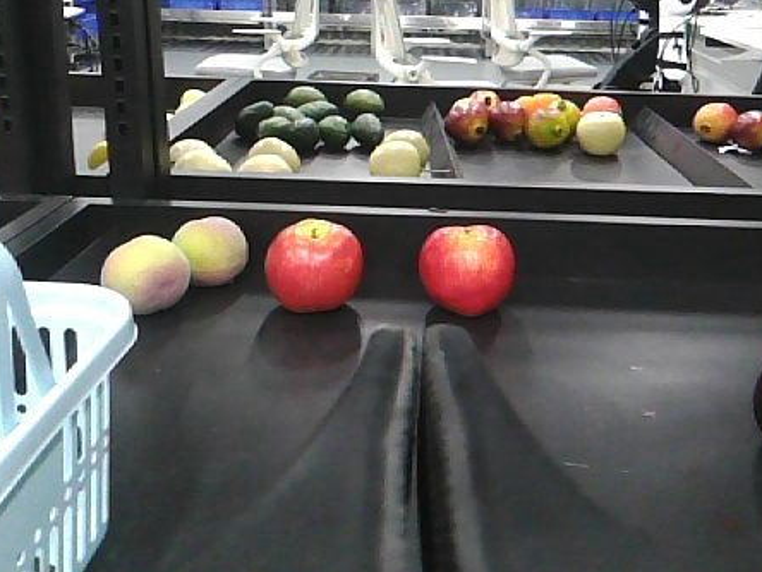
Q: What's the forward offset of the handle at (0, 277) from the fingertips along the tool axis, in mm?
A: Approx. 224 millimetres
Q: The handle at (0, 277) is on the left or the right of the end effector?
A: Left
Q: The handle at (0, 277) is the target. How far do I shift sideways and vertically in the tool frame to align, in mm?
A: Left by 175 millimetres, down by 100 millimetres
